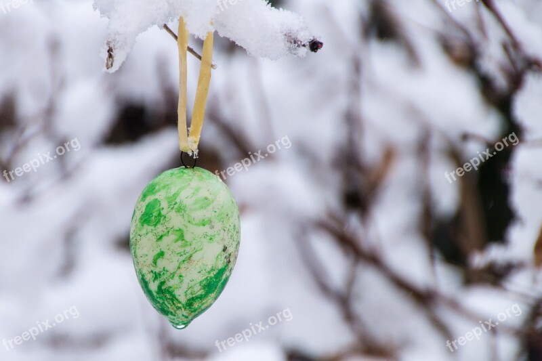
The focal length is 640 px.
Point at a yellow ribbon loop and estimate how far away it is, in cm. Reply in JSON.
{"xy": [200, 91], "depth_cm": 23.6}
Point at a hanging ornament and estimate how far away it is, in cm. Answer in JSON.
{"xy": [187, 218], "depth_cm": 24.9}
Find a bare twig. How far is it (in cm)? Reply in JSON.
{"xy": [189, 47], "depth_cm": 24.4}
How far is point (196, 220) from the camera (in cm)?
24.9
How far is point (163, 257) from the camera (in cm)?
24.9
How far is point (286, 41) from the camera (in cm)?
22.5
